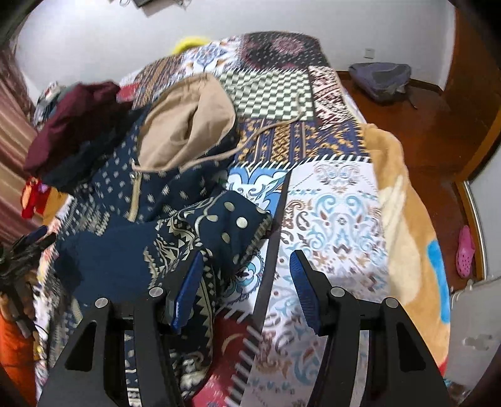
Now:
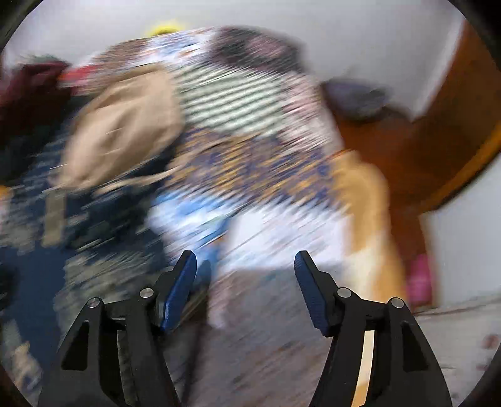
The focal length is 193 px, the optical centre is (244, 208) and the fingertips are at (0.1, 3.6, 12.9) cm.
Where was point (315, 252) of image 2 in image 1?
[355, 182]
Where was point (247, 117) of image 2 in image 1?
[285, 107]
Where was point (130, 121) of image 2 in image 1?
[195, 117]
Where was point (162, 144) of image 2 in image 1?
[227, 131]
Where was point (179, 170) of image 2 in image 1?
[242, 150]
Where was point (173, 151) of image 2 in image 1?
[235, 136]
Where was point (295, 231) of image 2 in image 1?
[339, 170]
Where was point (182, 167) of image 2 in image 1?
[244, 148]
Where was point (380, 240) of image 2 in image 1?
[400, 182]
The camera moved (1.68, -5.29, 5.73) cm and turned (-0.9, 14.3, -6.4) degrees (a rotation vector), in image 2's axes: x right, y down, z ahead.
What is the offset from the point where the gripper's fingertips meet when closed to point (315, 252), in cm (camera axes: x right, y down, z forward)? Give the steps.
Same point in image 1: (355, 182)
Lens distortion: too large to triangulate
Estimated depth ≈ 13.8 cm
Right of the camera ≈ 5.5 cm
Down from the camera ≈ 3.4 cm
Offset = (right, down, depth) - fingertips = (5.5, 3.4, 13.8) - (0.1, 3.6, 12.9) = (5.4, -0.2, 0.9) cm
If I closed now, would that point be between the fingertips? no
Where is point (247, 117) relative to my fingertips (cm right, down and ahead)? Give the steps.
Same point in image 1: (285, 107)
Lens distortion: too large to triangulate
Estimated depth ≈ 29.9 cm
Right of the camera ≈ 0.5 cm
Down from the camera ≈ -15.3 cm
Offset = (right, down, depth) - fingertips = (0.5, -15.3, 29.9) - (0.1, 3.6, 12.9) = (0.4, -18.9, 17.0) cm
If I closed now, would that point be between the fingertips? no
